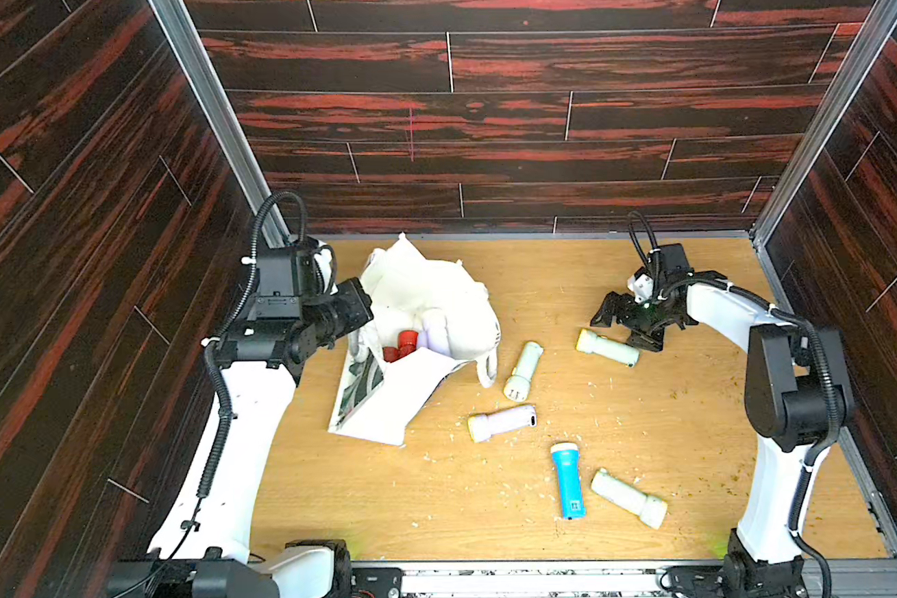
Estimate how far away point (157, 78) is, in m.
0.825
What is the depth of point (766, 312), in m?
0.609
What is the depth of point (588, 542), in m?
0.805
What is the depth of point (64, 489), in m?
0.644
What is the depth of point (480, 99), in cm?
95.4
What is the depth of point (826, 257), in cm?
101.0
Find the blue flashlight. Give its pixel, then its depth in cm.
(567, 463), 84.8 cm
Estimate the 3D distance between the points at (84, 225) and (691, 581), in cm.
99.9
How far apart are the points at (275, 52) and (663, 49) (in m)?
0.689
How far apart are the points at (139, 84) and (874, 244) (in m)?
1.242
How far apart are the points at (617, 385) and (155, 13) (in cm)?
102.7
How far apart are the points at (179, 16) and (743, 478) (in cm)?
122.4
